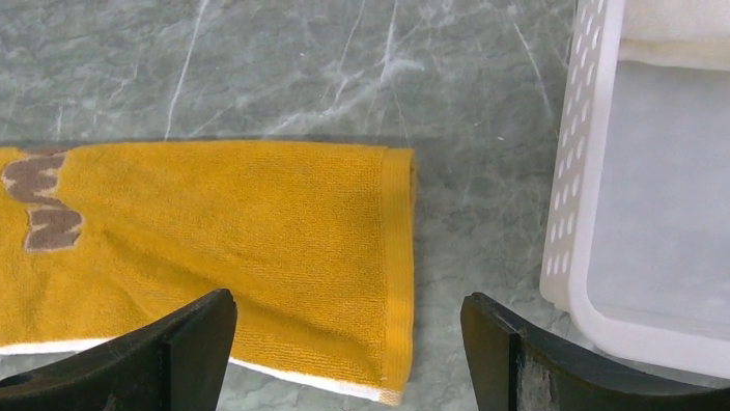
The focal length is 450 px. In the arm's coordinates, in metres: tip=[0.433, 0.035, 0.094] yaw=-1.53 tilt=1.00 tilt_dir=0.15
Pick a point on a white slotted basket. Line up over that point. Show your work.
White slotted basket: at (669, 251)
Going straight down, the gripper lands at: (378, 303)
Gap right in the picture ≈ 0.138 m
Gap up in the picture ≈ 0.023 m
Picture right, in the arm's axes = (cos(yaw), sin(yaw)) = (cos(-1.53), sin(-1.53)) = (0.041, -0.999)
Picture up, in the arm's axes = (-sin(yaw), cos(yaw)) = (0.999, 0.041)
Move = gap right * picture right + gap up * picture up = 0.138 * (0.041, -0.999) + 0.023 * (0.999, 0.041) = (0.029, -0.137) m
New position = tip + move = (0.433, 0.035) + (0.029, -0.137) = (0.462, -0.102) m
Distance to move = sqrt(0.029^2 + (-0.137)^2) = 0.140 m
Lined up to begin with (within 0.02 m)? 0.140 >= 0.02, so no
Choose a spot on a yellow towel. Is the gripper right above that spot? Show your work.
Yellow towel: at (80, 238)
Going straight down, the gripper lands at: (378, 303)
Gap right in the picture ≈ -0.169 m
Gap up in the picture ≈ 0.035 m
Picture right, in the arm's axes = (cos(yaw), sin(yaw)) = (cos(-1.53), sin(-1.53)) = (0.041, -0.999)
Picture up, in the arm's axes = (-sin(yaw), cos(yaw)) = (0.999, 0.041)
Move = gap right * picture right + gap up * picture up = -0.169 * (0.041, -0.999) + 0.035 * (0.999, 0.041) = (0.028, 0.170) m
New position = tip + move = (0.433, 0.035) + (0.028, 0.170) = (0.461, 0.205) m
Distance to move = sqrt(0.028^2 + 0.170^2) = 0.172 m
Lined up (within 0.02 m)? 0.172 >= 0.02, so no
